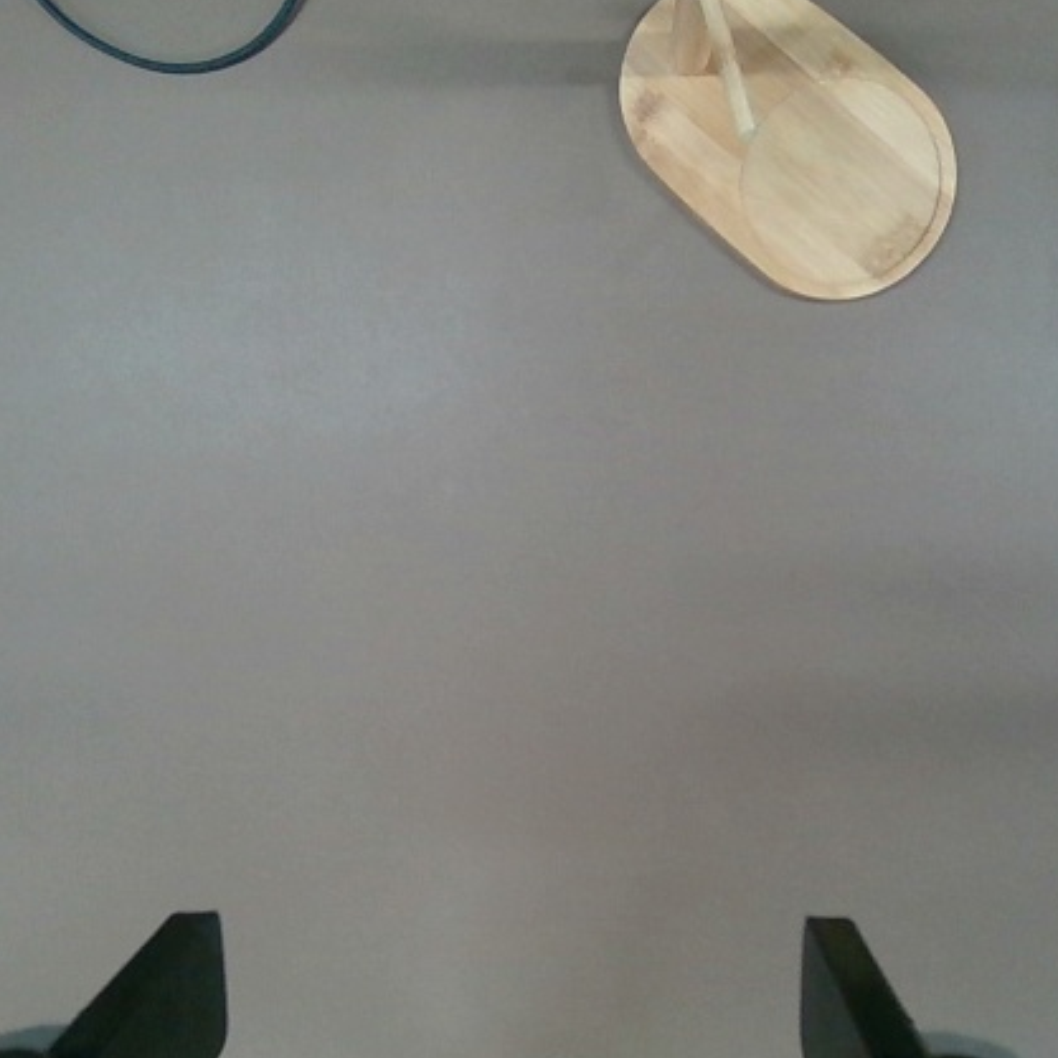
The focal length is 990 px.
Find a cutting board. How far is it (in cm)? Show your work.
Position in the image: (833, 196)
Edge pixels: (708, 225), (863, 44)
Size in the image = sqrt((863 - 708)^2 + (225 - 44)^2) = 238 px
Real size ≈ 13.5 cm
Distance = focal length * real size / size in the image = 990 * 13.5 / 238 = 56.2 cm
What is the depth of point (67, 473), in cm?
63.9
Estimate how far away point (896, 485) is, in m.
0.62
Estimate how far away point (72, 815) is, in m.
0.68
